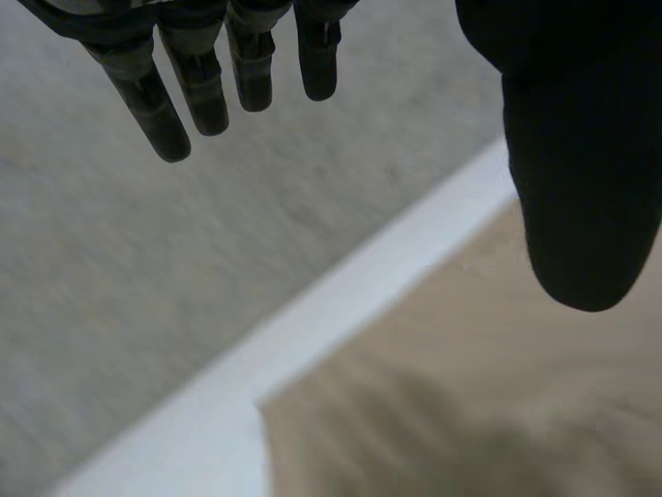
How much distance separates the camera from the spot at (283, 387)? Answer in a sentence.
The distance from the camera to the spot at (283, 387) comes out to 48.8cm.
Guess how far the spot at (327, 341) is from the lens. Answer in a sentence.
The spot at (327, 341) appears at a camera distance of 52.7cm.
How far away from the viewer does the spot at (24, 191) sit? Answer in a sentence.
Looking through the camera, the spot at (24, 191) is about 53.3cm away.
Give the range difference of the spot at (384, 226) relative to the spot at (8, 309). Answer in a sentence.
The distance from the camera to the spot at (384, 226) minus the distance to the spot at (8, 309) comes out to 18.5cm.
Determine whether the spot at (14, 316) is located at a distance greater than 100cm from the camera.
No.
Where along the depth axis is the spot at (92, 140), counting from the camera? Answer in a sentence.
Along the camera's viewing axis, the spot at (92, 140) is 55.6cm out.
